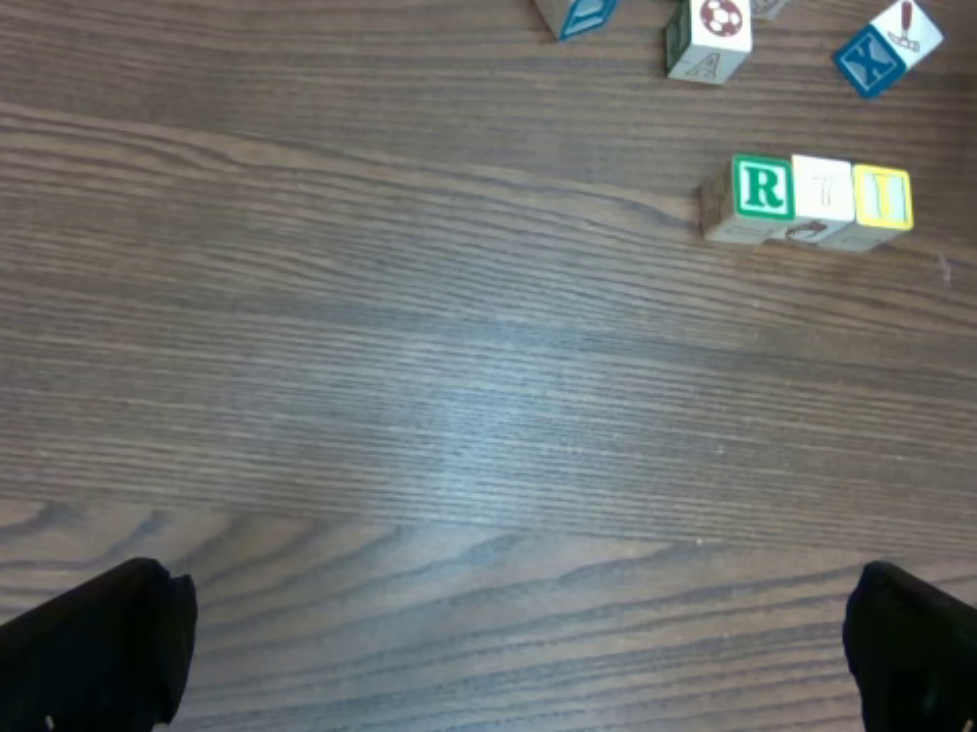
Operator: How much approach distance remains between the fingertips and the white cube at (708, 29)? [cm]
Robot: Approx. 27.3cm
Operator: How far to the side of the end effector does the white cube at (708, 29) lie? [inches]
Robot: 3.9in to the right
